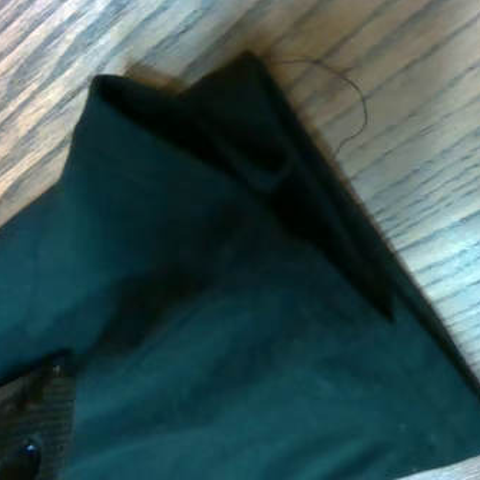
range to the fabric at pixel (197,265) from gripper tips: 7.9 centimeters
